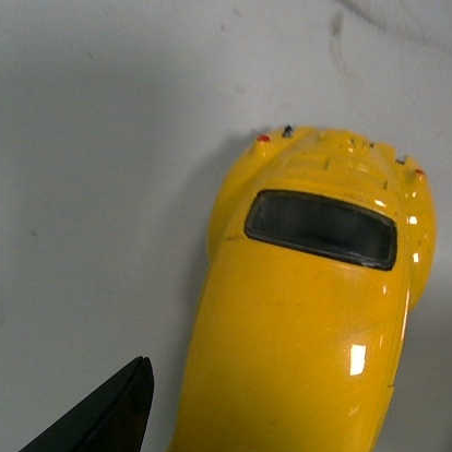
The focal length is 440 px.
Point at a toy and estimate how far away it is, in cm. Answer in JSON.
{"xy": [310, 339], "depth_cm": 7.2}
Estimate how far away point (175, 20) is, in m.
0.109
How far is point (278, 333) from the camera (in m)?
0.072
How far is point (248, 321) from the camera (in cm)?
7.3
